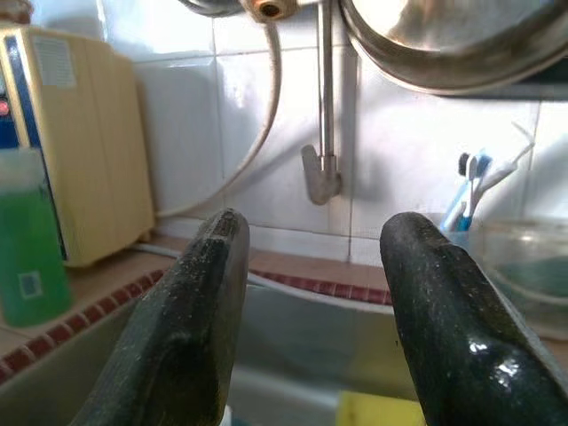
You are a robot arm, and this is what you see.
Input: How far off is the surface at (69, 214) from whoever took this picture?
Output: 40.6 centimetres
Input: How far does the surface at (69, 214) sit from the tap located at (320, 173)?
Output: 28.9 centimetres
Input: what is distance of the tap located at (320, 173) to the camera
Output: 39.5 centimetres
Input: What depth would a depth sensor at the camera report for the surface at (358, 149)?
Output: 44.2 centimetres
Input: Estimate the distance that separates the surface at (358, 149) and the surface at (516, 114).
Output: 16.9 centimetres
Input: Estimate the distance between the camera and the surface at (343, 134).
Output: 44.3 centimetres
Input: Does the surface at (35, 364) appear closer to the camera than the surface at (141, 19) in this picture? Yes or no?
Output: yes
